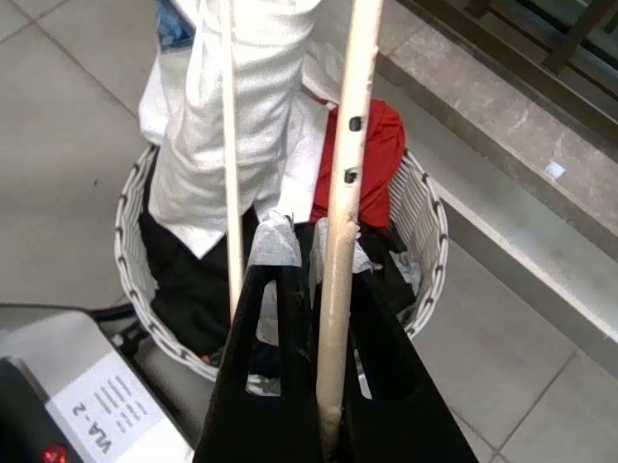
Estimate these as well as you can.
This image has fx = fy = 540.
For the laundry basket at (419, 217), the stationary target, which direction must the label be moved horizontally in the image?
Right.
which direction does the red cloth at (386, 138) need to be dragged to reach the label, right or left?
Left.
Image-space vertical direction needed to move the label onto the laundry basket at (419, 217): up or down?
Up.
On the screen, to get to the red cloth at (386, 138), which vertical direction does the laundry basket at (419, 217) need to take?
Up.
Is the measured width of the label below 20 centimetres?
Yes.
